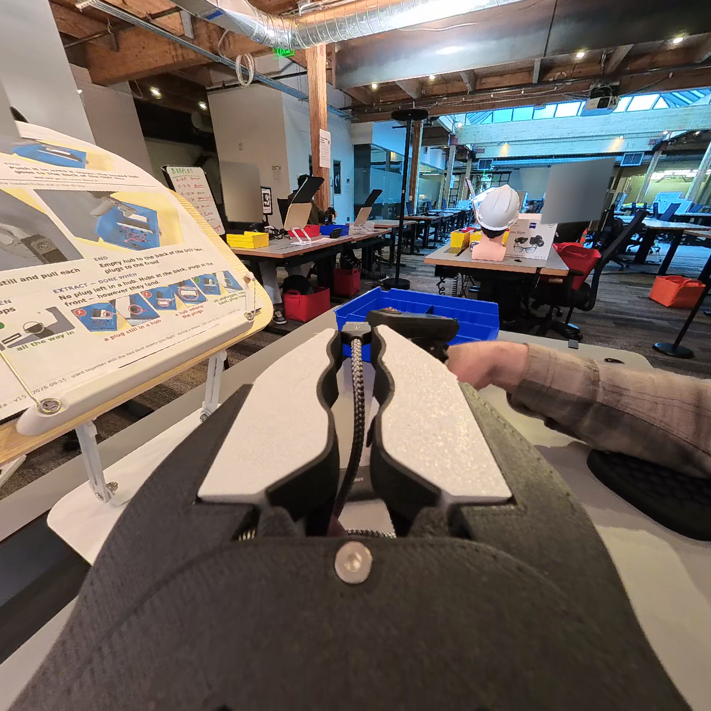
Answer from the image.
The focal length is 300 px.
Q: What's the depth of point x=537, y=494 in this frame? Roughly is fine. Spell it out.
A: Six centimetres
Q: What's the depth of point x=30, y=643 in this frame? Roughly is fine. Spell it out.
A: Twenty-three centimetres
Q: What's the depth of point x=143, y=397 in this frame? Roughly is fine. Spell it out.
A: One hundred eighty-four centimetres
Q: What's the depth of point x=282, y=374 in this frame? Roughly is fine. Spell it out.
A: Ten centimetres
